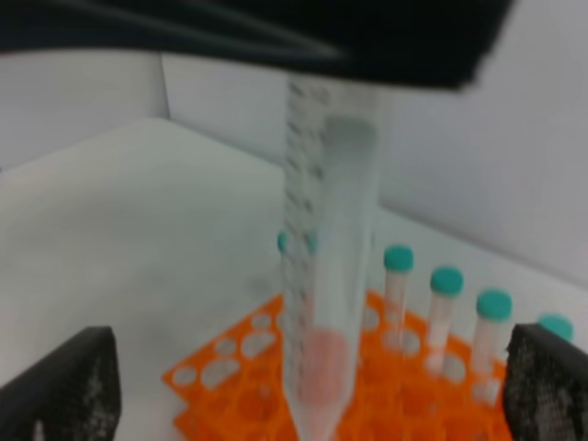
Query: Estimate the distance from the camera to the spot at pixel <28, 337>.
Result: 494 millimetres
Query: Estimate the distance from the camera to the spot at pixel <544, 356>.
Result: 116 millimetres
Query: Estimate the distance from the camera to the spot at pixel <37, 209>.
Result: 665 millimetres
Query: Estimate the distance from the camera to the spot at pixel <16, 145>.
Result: 752 millimetres
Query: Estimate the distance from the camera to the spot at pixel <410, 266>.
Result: 404 millimetres
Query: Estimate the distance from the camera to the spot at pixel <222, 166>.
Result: 758 millimetres
